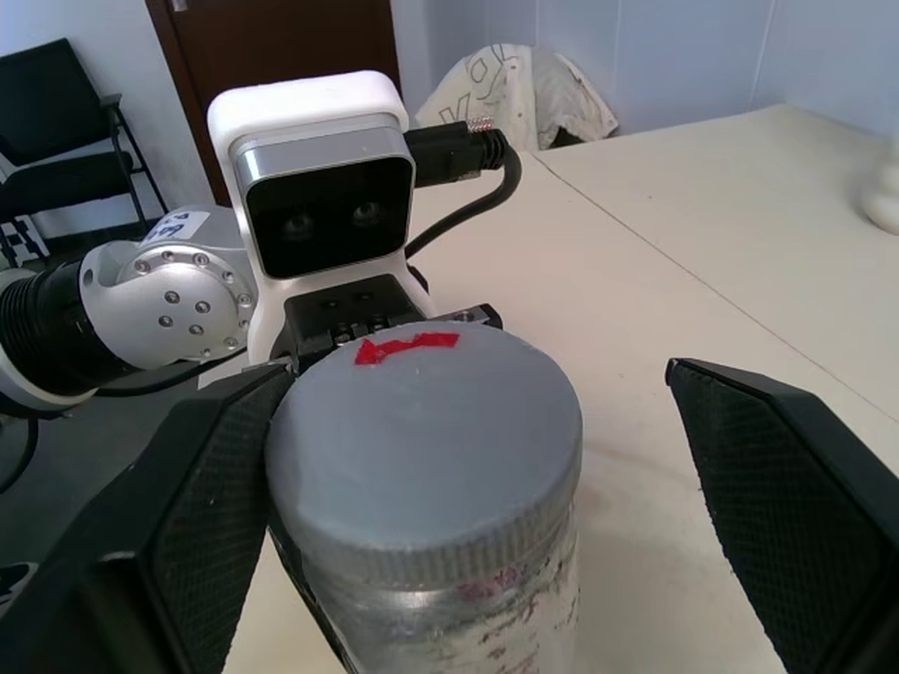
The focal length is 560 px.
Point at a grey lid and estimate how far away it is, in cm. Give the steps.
Pixel: (423, 466)
Edge pixels: (266, 454), (579, 454)
Span in pixels = 579 - 266 = 313 px
True span ≈ 4.7 cm
Distance from the camera = focal length · true span / span in pixels = 560 · 4.7 / 313 = 8.4 cm
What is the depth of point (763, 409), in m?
0.074
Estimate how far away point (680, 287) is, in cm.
44.3
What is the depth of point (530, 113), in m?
1.248
